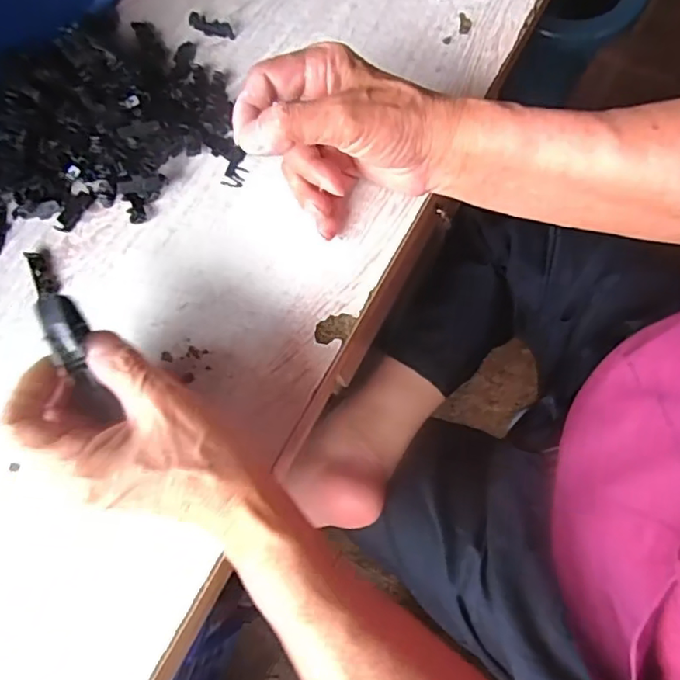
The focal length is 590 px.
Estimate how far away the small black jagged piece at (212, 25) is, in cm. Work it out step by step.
Endpoints: (188, 19), (236, 35)
True size ~ 3.7 cm
Apparent size = sqrt((236 - 188)**2 + (35 - 19)**2) = 51 px
Distance = focal length * true size / apparent size = 590 * 3.7 / 51 = 42.8 cm
